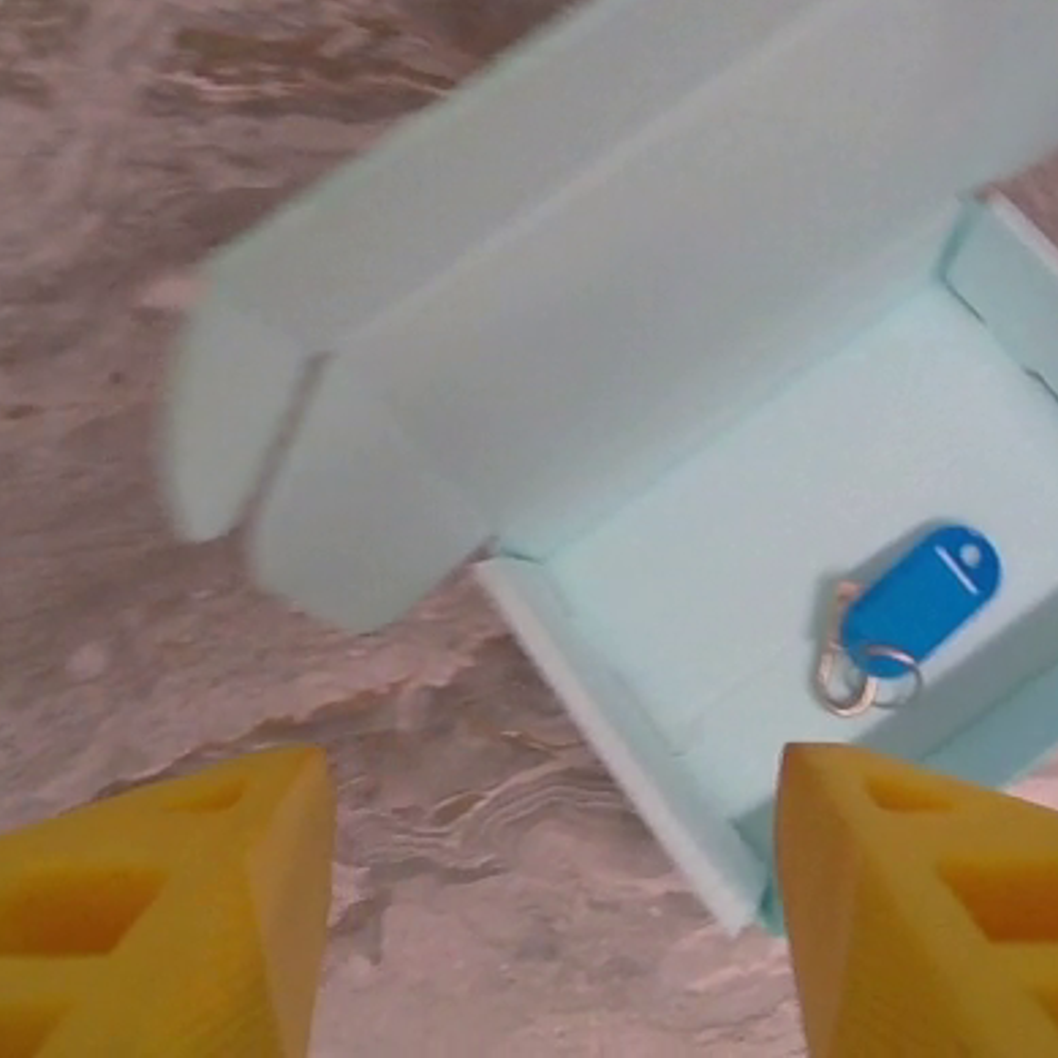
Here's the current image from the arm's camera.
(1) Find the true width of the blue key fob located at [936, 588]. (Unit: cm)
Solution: I'd say 2.1 cm.
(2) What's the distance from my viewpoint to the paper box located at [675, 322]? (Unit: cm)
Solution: 22.9 cm.
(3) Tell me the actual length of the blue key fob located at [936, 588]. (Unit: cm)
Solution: It comes to about 4.8 cm.
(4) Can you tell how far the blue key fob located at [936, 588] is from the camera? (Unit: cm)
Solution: It's about 27.1 cm away.
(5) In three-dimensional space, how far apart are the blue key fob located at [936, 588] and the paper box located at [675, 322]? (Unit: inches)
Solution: It's about 4.1 in.
